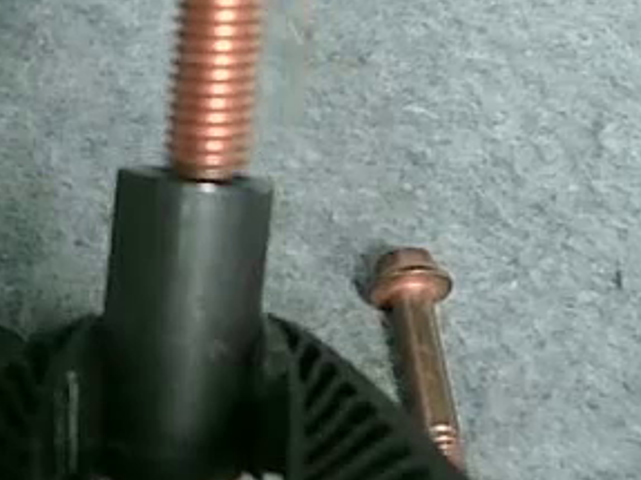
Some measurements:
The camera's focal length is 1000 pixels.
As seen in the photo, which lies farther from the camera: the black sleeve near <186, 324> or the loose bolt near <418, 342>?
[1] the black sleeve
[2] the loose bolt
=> 2
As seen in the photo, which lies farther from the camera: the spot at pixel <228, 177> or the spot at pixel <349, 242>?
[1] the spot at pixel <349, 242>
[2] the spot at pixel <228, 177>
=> 1
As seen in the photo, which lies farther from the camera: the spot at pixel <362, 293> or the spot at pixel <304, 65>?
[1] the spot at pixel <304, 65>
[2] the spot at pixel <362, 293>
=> 1
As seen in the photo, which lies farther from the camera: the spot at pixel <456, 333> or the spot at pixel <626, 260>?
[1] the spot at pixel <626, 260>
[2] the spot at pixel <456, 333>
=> 1
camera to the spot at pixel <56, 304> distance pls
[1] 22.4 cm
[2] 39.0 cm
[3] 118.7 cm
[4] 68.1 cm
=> 1
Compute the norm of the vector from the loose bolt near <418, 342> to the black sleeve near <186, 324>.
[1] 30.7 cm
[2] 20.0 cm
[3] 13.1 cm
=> 3
